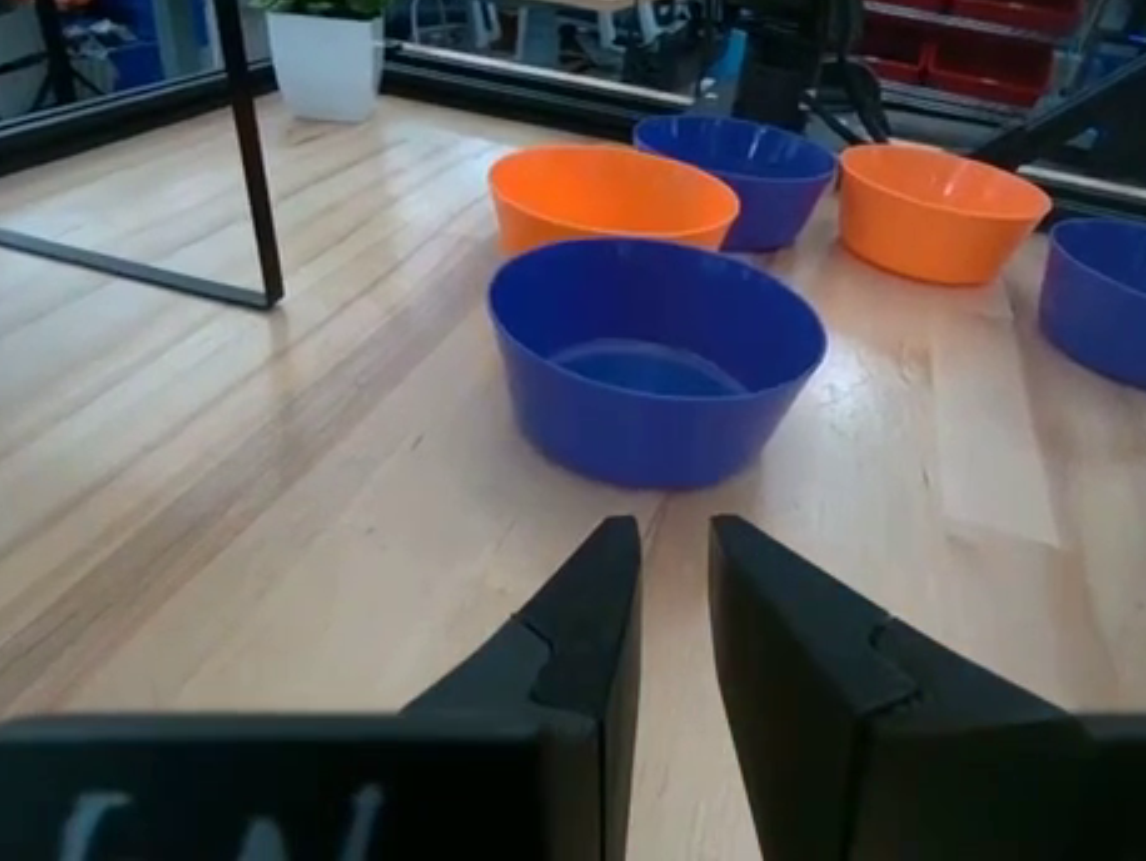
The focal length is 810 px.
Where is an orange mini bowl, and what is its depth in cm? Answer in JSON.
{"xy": [939, 213], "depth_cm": 42.1}
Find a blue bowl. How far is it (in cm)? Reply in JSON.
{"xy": [661, 346], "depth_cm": 34.5}
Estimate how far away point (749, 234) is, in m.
0.45
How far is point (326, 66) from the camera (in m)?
0.54
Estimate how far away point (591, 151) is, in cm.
42.4
